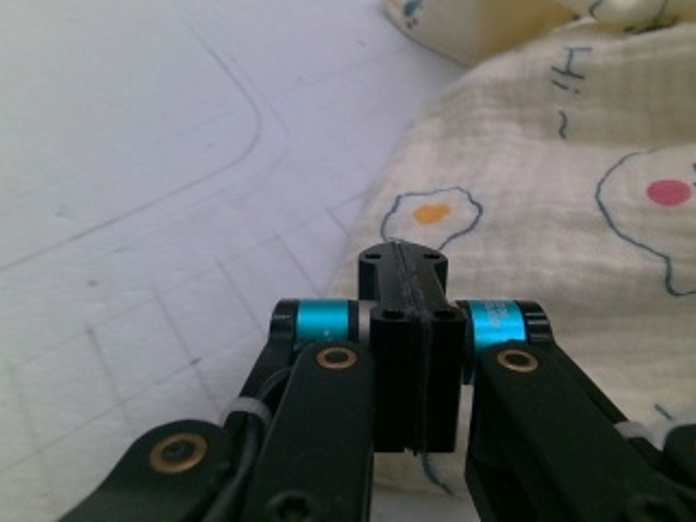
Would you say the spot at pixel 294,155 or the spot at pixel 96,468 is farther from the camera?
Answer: spot at pixel 294,155
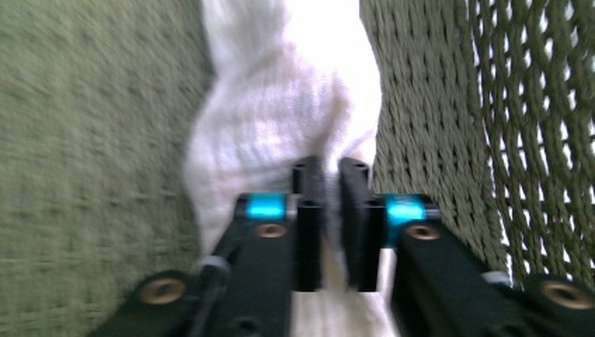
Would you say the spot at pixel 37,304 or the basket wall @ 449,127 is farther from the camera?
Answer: basket wall @ 449,127
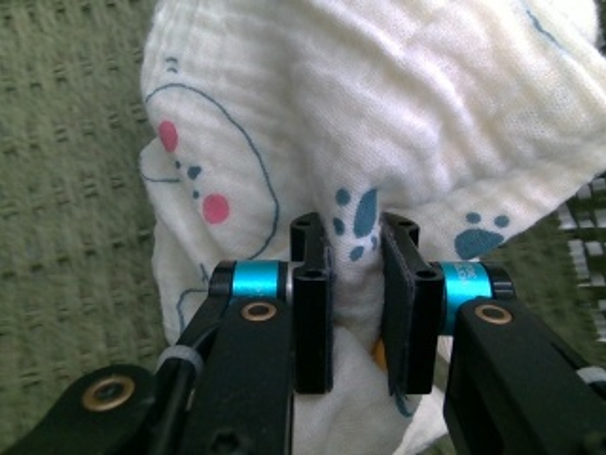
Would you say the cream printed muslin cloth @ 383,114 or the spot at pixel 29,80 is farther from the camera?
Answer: spot at pixel 29,80
